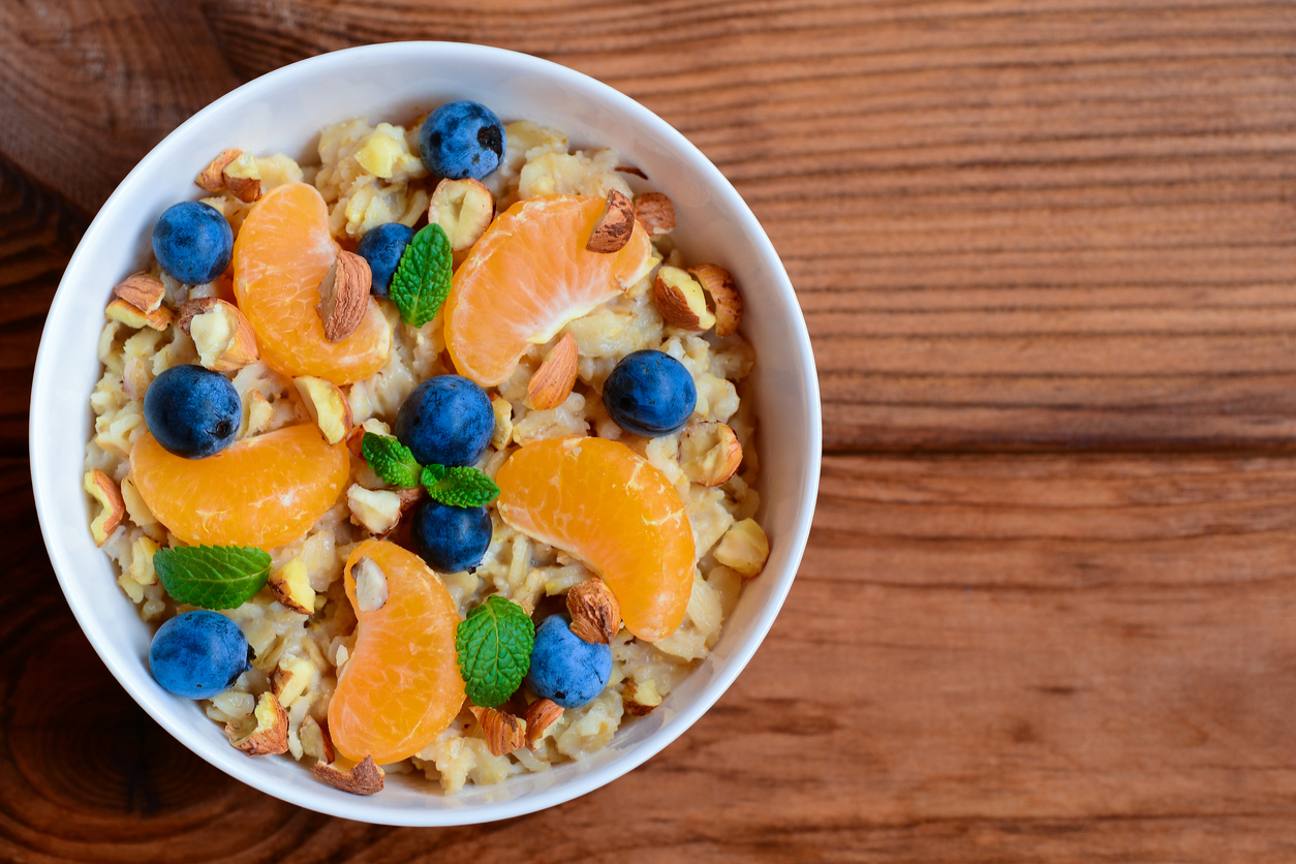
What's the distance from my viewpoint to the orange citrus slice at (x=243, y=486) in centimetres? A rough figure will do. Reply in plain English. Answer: About 22 cm.
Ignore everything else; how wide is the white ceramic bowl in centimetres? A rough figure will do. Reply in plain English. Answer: 15 cm
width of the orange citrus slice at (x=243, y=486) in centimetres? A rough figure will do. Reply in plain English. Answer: Approximately 2 cm.
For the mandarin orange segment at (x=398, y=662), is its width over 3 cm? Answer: no
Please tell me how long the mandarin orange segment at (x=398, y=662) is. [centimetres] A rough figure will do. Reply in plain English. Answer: Maybe 4 cm.
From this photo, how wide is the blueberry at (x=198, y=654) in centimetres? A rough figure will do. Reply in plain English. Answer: I'd say 2 cm.
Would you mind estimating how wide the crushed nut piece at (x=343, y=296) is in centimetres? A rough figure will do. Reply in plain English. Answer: Best guess: 1 cm.
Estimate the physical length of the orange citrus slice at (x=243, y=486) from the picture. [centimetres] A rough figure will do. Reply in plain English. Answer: It's 4 cm long.
